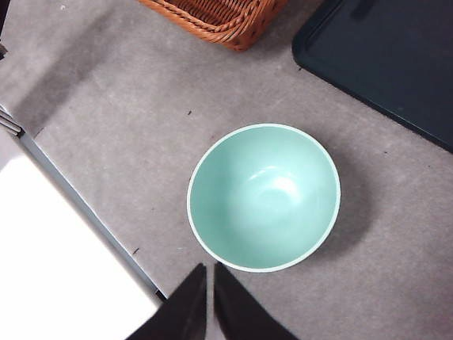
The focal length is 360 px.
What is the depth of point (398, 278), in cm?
27.5
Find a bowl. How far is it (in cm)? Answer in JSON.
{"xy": [264, 196], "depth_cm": 33.1}
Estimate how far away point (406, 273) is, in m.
0.274
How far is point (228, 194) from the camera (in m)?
0.331
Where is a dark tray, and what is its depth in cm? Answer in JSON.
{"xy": [391, 64], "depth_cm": 32.4}
